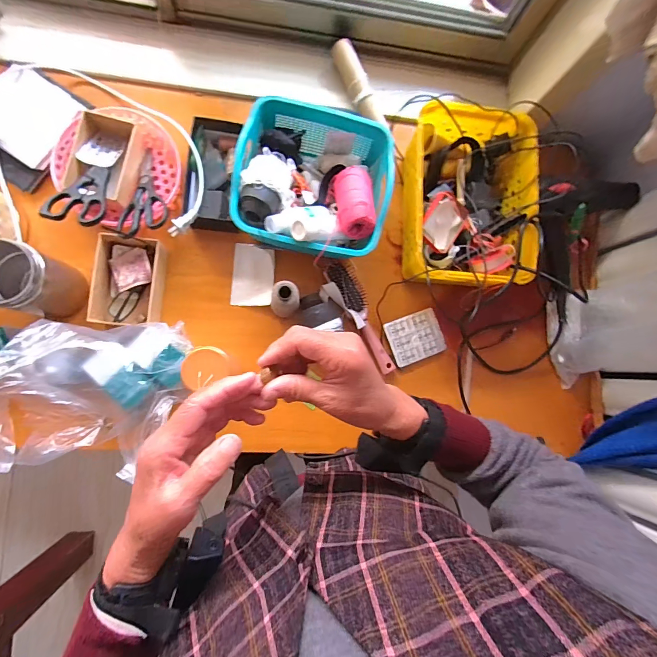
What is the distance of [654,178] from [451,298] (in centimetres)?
40.5

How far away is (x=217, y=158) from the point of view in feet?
2.089

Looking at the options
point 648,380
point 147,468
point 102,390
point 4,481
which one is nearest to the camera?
point 147,468

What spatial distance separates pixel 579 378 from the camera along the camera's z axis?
2.313 feet

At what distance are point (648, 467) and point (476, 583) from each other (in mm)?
606

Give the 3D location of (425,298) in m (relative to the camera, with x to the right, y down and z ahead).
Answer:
(0.184, -0.057, 0.659)

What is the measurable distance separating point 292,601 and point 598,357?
659 millimetres

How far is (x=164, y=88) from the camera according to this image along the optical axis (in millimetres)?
674

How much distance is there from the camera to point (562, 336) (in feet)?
2.166

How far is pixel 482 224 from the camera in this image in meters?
0.598

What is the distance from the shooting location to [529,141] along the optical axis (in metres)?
0.609

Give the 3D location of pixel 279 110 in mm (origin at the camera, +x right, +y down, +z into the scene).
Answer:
(-83, -365, 590)

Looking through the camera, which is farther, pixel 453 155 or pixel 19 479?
pixel 19 479

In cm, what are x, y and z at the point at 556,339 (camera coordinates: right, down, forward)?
(44.3, 2.2, 66.8)

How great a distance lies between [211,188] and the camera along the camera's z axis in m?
0.620

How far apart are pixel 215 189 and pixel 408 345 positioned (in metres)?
0.446

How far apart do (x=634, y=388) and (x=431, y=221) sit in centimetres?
48.2

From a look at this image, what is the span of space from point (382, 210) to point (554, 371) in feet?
1.550

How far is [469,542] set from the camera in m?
0.236

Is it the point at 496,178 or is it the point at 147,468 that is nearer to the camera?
the point at 147,468

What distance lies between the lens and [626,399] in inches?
24.94

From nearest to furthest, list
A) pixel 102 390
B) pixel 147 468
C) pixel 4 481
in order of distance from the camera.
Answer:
pixel 147 468
pixel 102 390
pixel 4 481

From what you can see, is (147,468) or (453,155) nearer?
(147,468)
